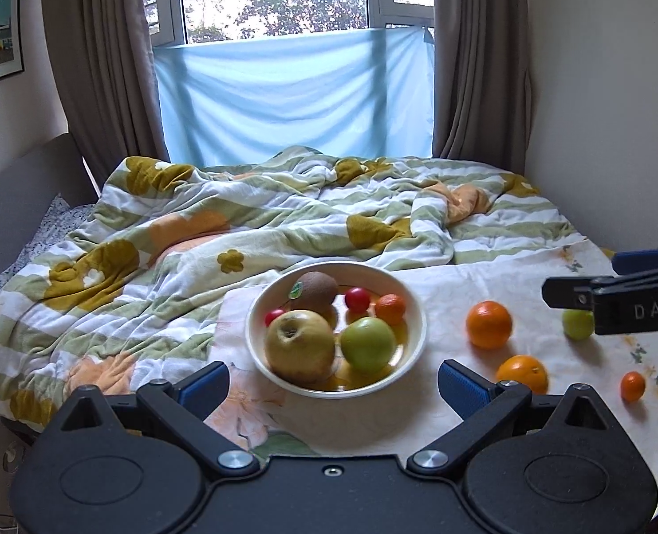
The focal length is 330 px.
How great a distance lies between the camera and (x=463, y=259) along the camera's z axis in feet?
2.479

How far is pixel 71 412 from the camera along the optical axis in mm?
66

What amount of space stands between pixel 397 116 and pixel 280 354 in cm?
143.6

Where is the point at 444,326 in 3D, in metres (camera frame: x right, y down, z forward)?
(0.133, 0.067, 0.360)

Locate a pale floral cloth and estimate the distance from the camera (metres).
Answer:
(488, 285), 0.411 metres

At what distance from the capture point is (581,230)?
956mm

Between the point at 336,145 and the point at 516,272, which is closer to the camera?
the point at 516,272

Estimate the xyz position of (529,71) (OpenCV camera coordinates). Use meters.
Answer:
(0.858, -0.869, 1.046)

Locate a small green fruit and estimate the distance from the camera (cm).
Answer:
(577,324), 30.5 cm

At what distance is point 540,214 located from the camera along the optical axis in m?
0.881

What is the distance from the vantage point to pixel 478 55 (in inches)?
41.80

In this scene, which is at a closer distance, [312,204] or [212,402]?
[212,402]

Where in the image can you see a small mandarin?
[633, 386]

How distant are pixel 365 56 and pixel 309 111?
36.7cm

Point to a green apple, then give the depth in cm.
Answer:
[368, 345], 29.0 cm

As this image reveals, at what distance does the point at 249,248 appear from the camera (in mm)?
764

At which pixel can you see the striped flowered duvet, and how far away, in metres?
(200,245), 0.787 metres

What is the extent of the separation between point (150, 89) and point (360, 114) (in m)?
0.940

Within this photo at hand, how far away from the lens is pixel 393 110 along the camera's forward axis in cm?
140.8

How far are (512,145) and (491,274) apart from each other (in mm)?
1189

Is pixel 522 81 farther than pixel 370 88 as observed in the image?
No

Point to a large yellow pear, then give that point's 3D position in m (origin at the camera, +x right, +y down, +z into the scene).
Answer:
(300, 345), at (-0.025, 0.068, 0.281)

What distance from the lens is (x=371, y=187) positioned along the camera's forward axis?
1075 mm
